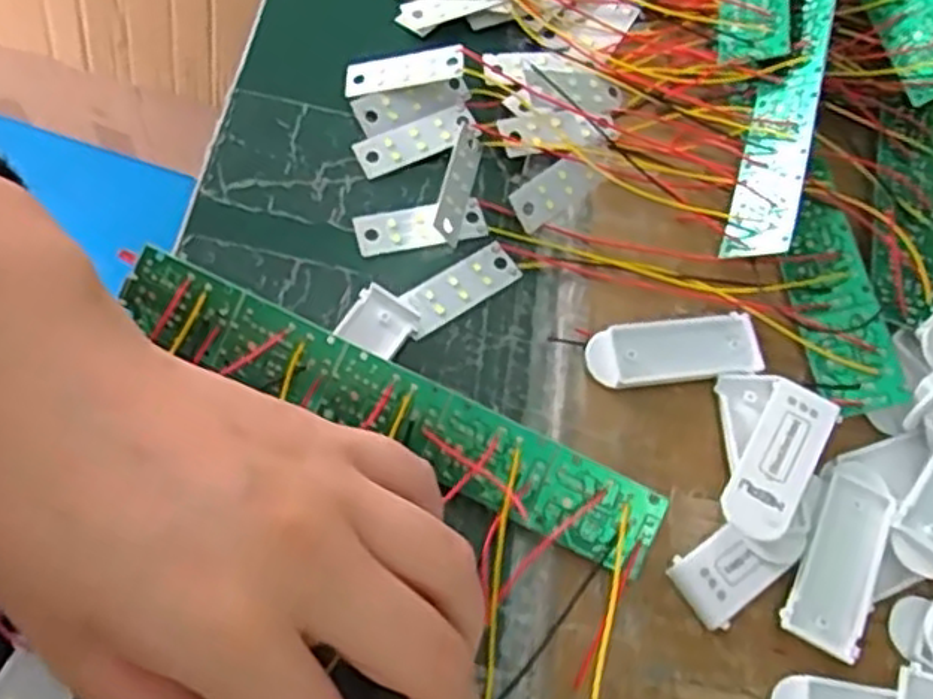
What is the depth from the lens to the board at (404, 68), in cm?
33.6
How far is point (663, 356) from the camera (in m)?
0.287
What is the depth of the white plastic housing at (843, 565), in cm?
25.8
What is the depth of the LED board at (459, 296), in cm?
29.9
